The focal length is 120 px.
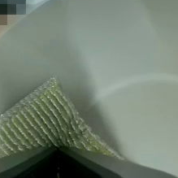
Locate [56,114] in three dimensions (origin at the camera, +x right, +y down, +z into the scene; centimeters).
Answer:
(-3.1, 2.5, 11.5)

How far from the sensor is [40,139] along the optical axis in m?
0.108

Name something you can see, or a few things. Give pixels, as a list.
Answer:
- yellow-green mesh scrubber (33, 123)

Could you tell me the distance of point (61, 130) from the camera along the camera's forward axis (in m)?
0.115

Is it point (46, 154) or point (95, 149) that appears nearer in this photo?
point (46, 154)

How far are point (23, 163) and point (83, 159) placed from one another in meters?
0.040

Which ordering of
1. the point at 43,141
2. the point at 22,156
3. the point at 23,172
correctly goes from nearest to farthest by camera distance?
the point at 23,172 < the point at 22,156 < the point at 43,141

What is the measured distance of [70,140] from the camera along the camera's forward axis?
0.116m

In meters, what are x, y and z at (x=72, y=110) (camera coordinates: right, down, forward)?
(-0.017, 0.021, 0.121)

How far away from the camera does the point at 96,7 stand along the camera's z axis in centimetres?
10.2

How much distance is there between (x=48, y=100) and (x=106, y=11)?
0.102 m

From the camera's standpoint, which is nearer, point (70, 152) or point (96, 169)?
point (96, 169)

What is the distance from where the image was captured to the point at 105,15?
10.7cm

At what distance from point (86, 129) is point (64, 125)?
23 millimetres

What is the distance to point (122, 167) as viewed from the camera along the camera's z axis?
70mm

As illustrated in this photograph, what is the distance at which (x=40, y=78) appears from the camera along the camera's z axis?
11.1 centimetres

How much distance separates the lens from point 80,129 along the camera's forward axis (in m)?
0.120

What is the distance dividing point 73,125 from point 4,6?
0.469ft
